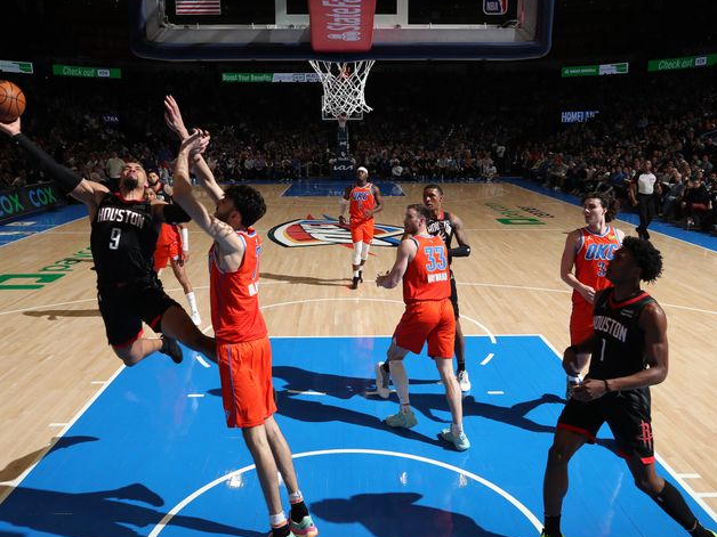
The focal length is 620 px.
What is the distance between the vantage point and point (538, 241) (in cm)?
1373

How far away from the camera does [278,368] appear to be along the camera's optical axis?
6417mm

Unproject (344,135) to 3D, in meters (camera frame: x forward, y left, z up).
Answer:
(31.20, 0.72, 6.67)

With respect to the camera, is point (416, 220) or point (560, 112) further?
point (560, 112)

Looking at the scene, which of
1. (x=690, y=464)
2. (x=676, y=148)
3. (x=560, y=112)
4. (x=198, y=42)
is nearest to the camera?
(x=690, y=464)

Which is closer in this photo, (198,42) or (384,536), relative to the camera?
(384,536)

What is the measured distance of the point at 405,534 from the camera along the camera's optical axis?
12.4ft

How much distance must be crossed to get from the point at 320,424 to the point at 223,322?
1.95m

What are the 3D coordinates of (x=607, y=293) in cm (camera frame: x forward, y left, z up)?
(350, -139, -14)

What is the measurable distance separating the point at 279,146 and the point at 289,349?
26.8 metres

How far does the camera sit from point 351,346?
23.3ft

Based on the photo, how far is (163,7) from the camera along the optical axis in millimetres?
7168

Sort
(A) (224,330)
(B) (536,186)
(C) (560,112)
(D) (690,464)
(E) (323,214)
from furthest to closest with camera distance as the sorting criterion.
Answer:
(C) (560,112) → (B) (536,186) → (E) (323,214) → (D) (690,464) → (A) (224,330)

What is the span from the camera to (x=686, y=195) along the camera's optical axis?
15.6 metres

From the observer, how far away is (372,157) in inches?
1171

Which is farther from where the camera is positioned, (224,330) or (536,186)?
(536,186)

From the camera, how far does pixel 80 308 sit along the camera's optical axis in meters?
8.61

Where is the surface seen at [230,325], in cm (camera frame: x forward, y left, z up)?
(356, 74, -33)

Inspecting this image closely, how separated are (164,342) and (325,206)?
46.6 ft

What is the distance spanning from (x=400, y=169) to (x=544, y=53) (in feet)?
71.3

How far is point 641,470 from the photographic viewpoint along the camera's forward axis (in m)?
3.34

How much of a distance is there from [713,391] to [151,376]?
212 inches

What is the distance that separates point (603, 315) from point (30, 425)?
4.55 metres
